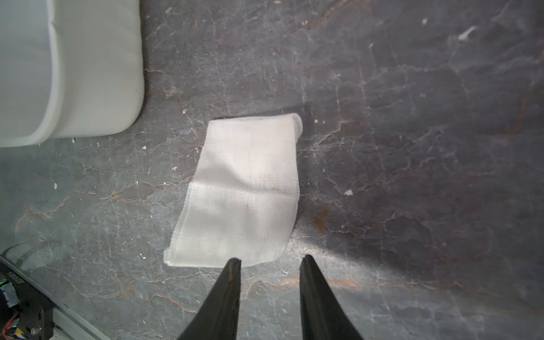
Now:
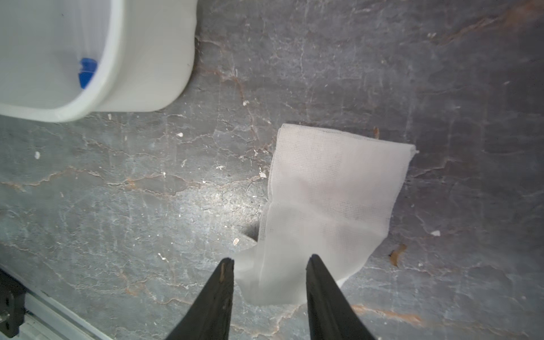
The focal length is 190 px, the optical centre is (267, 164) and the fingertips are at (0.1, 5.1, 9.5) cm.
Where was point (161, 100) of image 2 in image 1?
[121, 121]
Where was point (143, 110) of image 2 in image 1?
[110, 132]
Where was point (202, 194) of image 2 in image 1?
[164, 194]
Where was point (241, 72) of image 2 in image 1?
[178, 88]
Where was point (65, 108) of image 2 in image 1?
[33, 135]
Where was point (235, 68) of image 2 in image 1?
[174, 86]
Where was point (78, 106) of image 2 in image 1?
[40, 132]
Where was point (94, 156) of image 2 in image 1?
[91, 178]
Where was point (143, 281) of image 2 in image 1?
[132, 282]
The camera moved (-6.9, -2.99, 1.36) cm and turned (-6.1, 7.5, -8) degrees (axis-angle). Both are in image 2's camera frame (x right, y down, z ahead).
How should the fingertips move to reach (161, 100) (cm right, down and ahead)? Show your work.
Same point in image 1: (121, 121)
Lens distortion: small
Without the rotation = (121, 121) rotated by (6.1, -7.5, 8) degrees = (80, 67)
Parallax in x = 80 - 161 = -81 px
Pixels from centre = 80 - 267 = -187 px
Depth = (focal length * move right - pixels from centre * move ahead) / parallax = (190 * (-6.9) - (-187) * 1.36) / (-81) = (-1311 - (-254.32)) / (-81) = -1056.68 / (-81) = 13.0 cm
Right of the camera ~ -7.2 cm
Down from the camera ~ -4.1 cm
From the fingertips = (right, down, depth) - fingertips = (-7.2, -4.1, 13.0) - (0.1, 5.1, 9.5) = (-7.3, -9.2, 3.5) cm
If I closed now, would that point be between the fingertips? no
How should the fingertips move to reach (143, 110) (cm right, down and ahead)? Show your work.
Same point in image 1: (110, 132)
Lens distortion: small
Without the rotation = (110, 132) rotated by (6.1, -7.5, 8) degrees = (65, 78)
Parallax in x = 65 - 143 = -78 px
Pixels from centre = 65 - 267 = -202 px
Depth = (focal length * move right - pixels from centre * move ahead) / parallax = (190 * (-6.9) - (-202) * 1.36) / (-78) = (-1311 - (-274.72)) / (-78) = -1036.28 / (-78) = 13.3 cm
Right of the camera ~ -8.7 cm
Down from the camera ~ -3.5 cm
From the fingertips = (right, down, depth) - fingertips = (-8.7, -3.5, 13.3) - (0.1, 5.1, 9.5) = (-8.8, -8.6, 3.8) cm
If I closed now, would that point be between the fingertips? no
